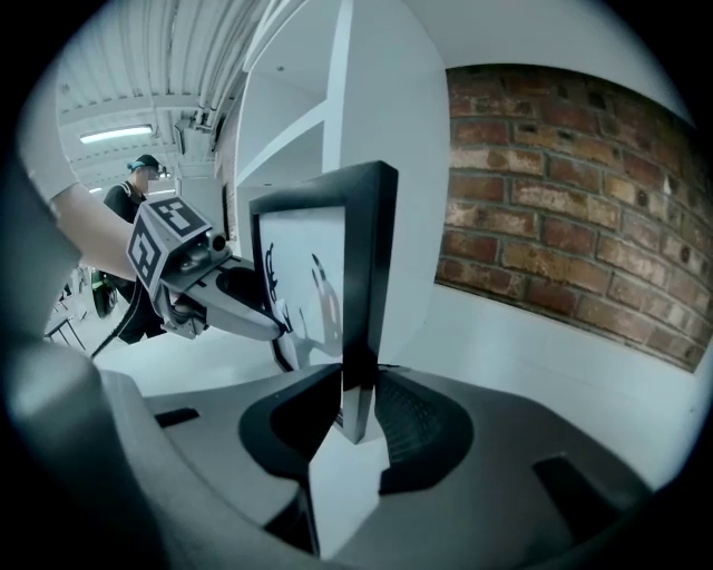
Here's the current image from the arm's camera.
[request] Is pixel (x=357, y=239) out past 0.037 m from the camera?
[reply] yes
